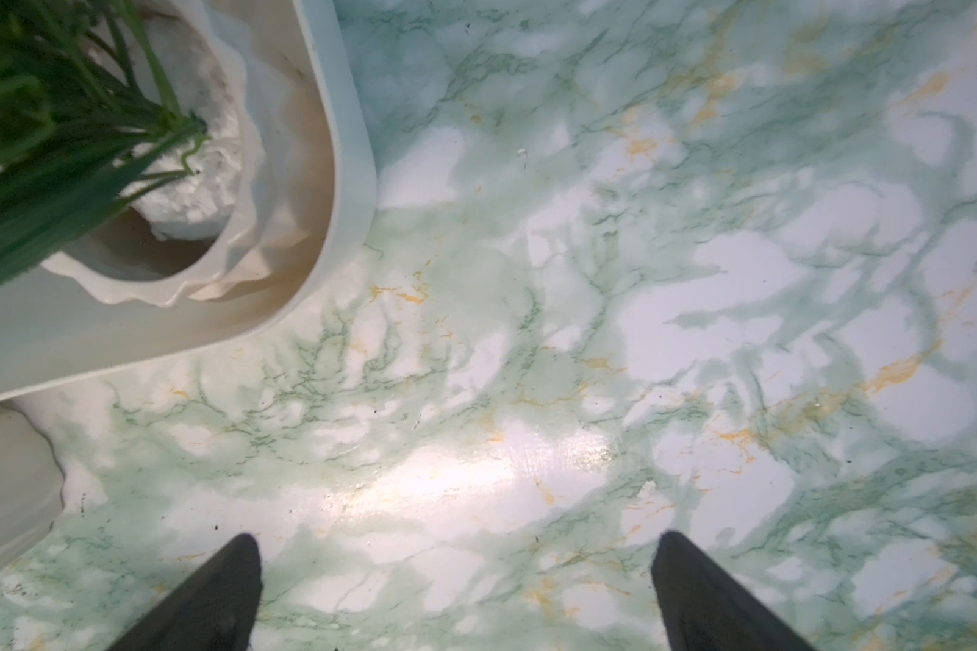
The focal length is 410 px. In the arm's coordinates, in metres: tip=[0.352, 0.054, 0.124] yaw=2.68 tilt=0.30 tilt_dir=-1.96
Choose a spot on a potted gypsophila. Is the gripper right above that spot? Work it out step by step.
Potted gypsophila: at (15, 122)
Where the gripper would land: (454, 392)
Error right in the image ≈ -0.079 m
Error up in the image ≈ 0.086 m
Image right, in the arm's axes = (cos(yaw), sin(yaw)) = (cos(2.68), sin(2.68)) = (-0.895, 0.445)
Image up, in the arm's axes = (-sin(yaw), cos(yaw)) = (-0.445, -0.895)
Move = error right × image right + error up × image up = -0.079 × (-0.895, 0.445) + 0.086 × (-0.445, -0.895) = (0.032, -0.112) m
New position = tip + move = (0.352, 0.054) + (0.032, -0.112) = (0.384, -0.058) m
Length of the move = √(0.032² + (-0.112)²) = 0.116 m
Lined up (within 0.02 m)? 0.116 ≥ 0.02, so no
